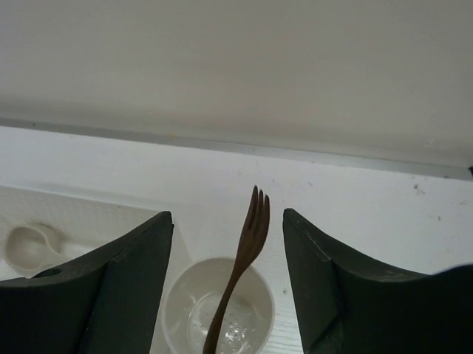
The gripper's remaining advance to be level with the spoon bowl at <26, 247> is 5.1 centimetres.
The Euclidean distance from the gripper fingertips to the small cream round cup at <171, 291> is 9.3 centimetres.
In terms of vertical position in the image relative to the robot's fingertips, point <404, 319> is further down.
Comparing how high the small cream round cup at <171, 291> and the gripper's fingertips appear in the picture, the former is lower.
